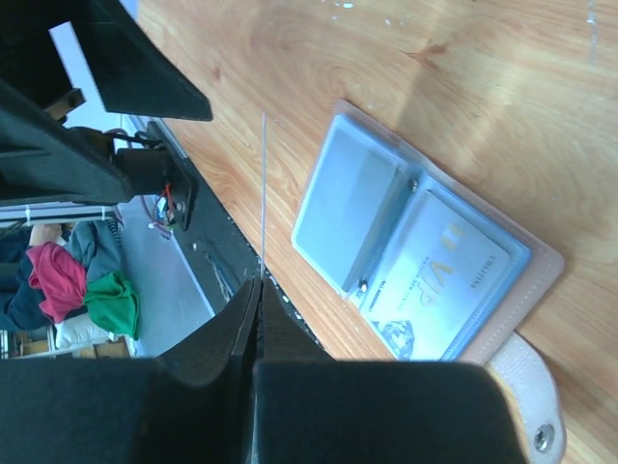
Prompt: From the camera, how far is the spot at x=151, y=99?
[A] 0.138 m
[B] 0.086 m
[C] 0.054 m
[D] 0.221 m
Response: [D]

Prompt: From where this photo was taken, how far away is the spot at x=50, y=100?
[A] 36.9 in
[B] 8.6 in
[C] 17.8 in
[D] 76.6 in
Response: [B]

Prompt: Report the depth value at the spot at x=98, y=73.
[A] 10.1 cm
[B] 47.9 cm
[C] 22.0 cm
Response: [C]

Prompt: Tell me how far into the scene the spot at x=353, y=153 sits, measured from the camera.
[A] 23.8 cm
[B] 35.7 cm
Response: [A]

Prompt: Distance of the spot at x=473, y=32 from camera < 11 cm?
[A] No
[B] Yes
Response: [A]

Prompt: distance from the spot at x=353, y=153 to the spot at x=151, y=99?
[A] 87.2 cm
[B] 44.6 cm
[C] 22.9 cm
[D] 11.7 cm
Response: [D]

